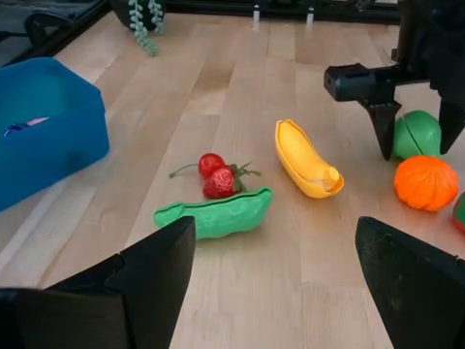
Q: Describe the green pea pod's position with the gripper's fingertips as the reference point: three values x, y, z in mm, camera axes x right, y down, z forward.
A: (-21, 9, 128)
